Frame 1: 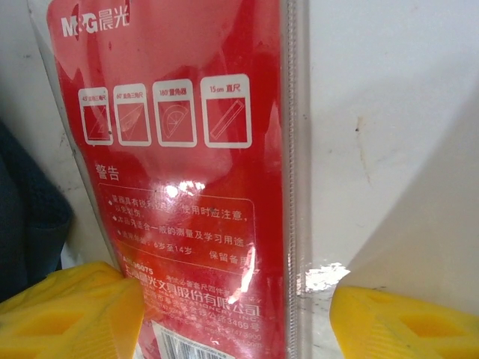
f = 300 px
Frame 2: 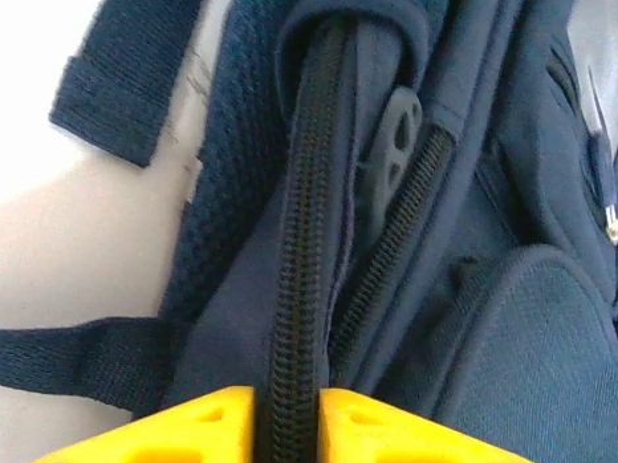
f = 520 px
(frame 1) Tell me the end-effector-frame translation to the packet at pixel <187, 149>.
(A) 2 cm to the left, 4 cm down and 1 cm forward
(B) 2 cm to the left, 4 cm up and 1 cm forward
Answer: (B) 2 cm to the left, 4 cm up and 1 cm forward
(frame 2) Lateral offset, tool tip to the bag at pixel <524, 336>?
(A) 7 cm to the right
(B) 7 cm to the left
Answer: (A) 7 cm to the right
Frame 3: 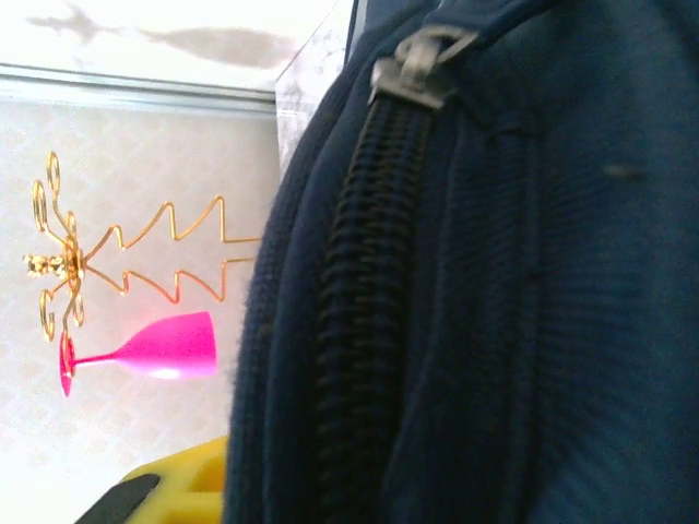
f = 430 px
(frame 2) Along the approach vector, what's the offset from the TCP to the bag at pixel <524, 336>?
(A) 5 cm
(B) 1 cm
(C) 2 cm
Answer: (A) 5 cm
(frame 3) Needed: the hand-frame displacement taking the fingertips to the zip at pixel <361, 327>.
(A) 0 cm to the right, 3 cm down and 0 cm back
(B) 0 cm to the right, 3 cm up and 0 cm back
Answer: (B) 0 cm to the right, 3 cm up and 0 cm back
